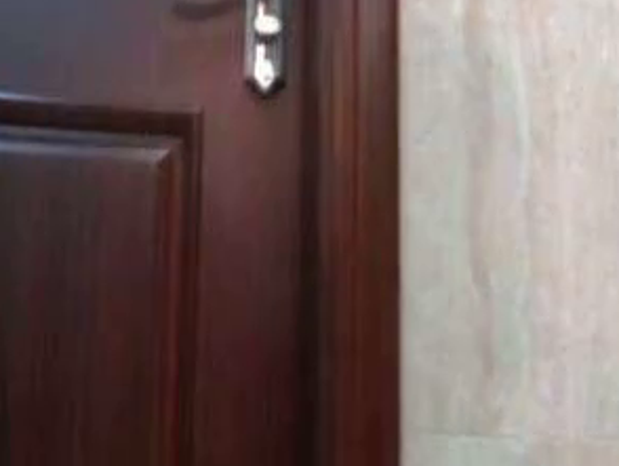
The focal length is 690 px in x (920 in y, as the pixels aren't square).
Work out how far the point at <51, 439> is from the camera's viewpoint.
0.665 meters

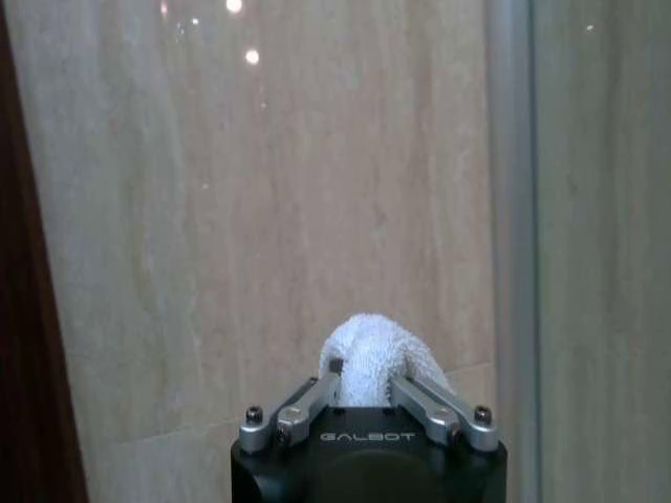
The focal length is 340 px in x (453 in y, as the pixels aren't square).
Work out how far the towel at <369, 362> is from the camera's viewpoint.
0.170 meters

